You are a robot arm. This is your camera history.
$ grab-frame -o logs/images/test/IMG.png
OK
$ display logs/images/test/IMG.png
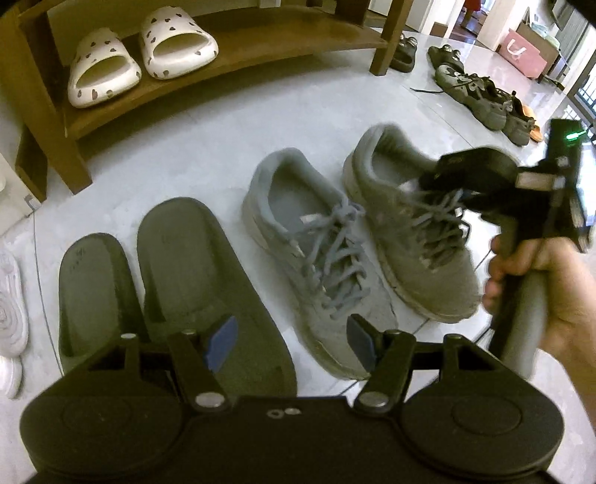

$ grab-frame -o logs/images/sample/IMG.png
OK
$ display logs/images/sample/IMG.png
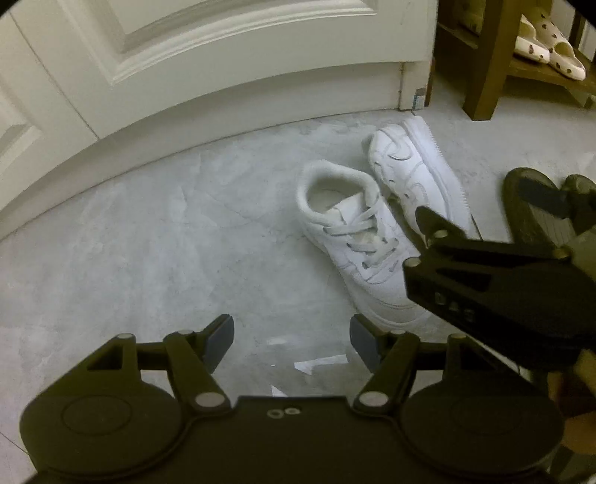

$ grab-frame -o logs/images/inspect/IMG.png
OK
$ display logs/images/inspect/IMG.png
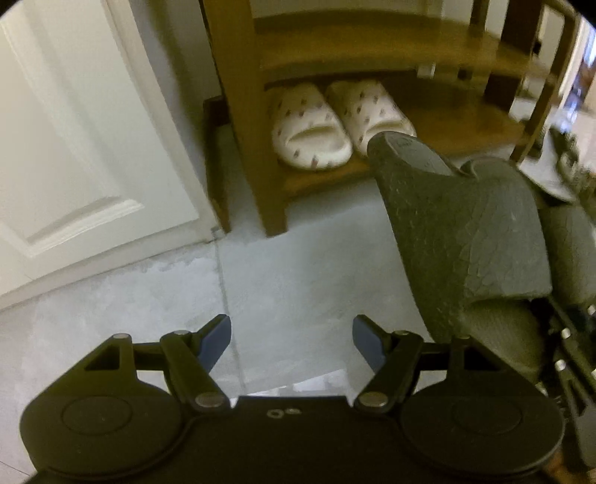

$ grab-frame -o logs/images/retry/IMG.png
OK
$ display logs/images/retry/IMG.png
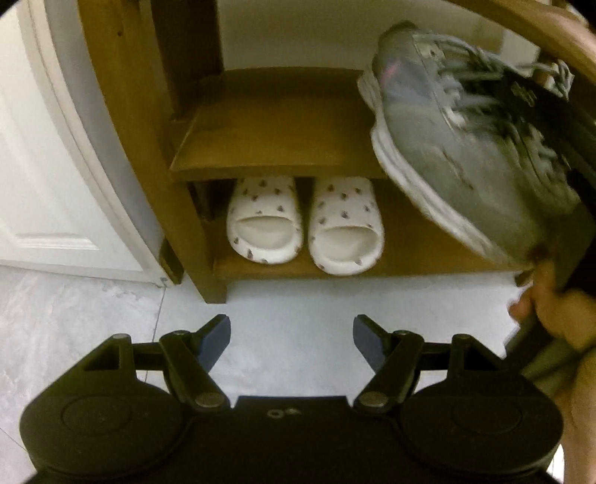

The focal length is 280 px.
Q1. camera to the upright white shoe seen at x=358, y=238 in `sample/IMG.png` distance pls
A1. 19.8 cm

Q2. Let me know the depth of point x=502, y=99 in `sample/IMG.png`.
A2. 30.3 cm

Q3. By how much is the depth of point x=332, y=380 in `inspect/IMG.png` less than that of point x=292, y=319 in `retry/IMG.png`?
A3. 9.8 cm

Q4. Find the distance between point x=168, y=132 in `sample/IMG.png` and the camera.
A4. 30.4 cm

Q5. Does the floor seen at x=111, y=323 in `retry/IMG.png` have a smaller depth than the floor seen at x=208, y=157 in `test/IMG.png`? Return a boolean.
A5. false

